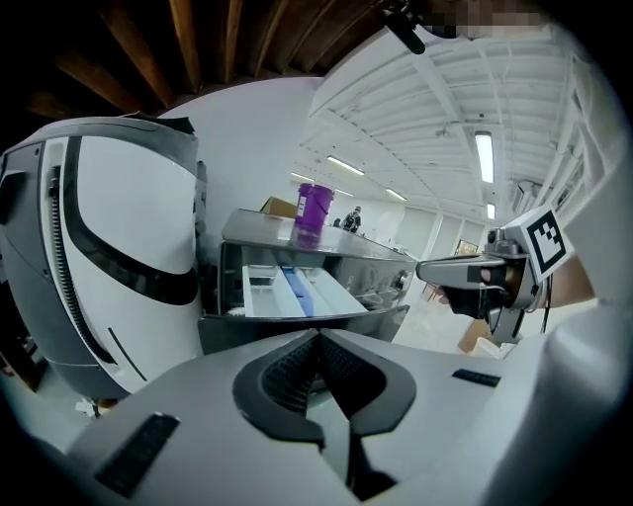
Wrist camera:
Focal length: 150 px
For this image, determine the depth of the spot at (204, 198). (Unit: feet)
3.2 feet

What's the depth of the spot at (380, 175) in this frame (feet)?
12.9 feet

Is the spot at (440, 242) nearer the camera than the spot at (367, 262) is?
no

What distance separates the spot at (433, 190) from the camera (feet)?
11.3 feet

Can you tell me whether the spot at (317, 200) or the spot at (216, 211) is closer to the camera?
the spot at (317, 200)

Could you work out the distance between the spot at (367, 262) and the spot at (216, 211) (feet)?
5.1 feet

